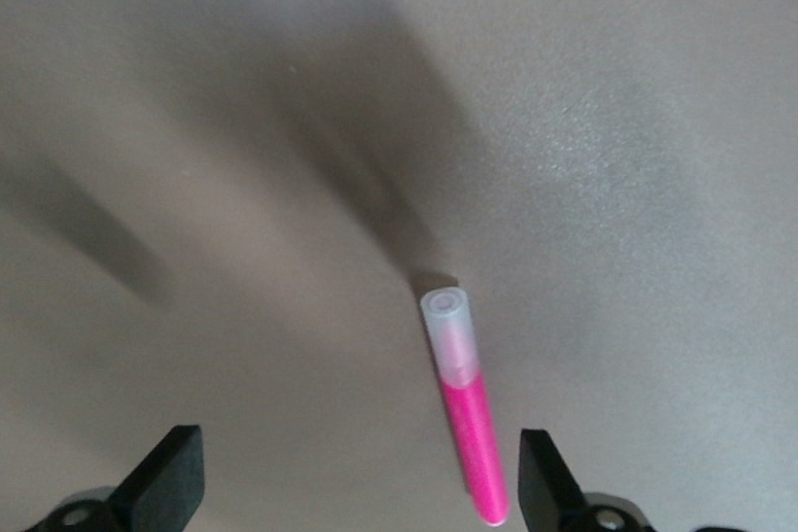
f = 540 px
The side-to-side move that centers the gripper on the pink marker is 3.8 centimeters right.
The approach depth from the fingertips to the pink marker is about 4.5 centimeters.
